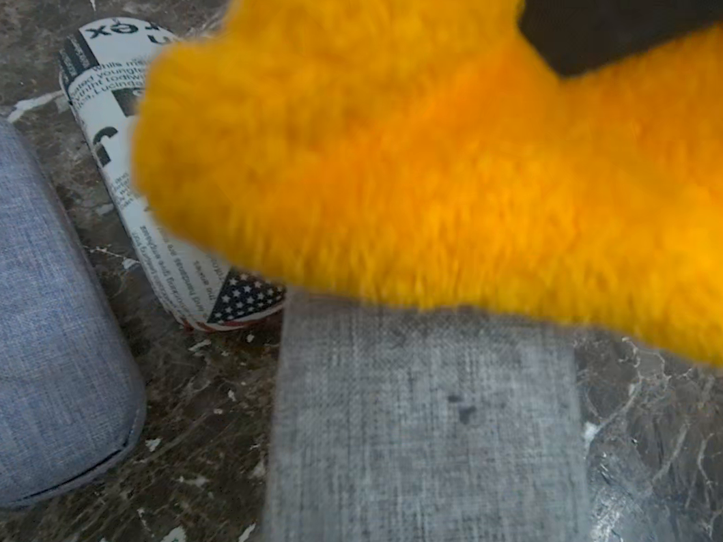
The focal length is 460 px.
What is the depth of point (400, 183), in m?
0.068
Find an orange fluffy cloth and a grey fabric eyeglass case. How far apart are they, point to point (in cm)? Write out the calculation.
Orange fluffy cloth: pixel (524, 169), depth: about 7.2 cm
Grey fabric eyeglass case: pixel (418, 489), depth: about 7.6 cm
Offset in the image plane: about 5.1 cm
Depth offset = 7.6 - 7.2 = 0.4 cm
Straight-line distance = sqrt(offset in the image plane^2 + depth offset^2) = sqrt(5.1^2 + 0.4^2) = 5.1 cm
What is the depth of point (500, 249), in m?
0.072
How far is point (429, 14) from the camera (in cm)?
6.3
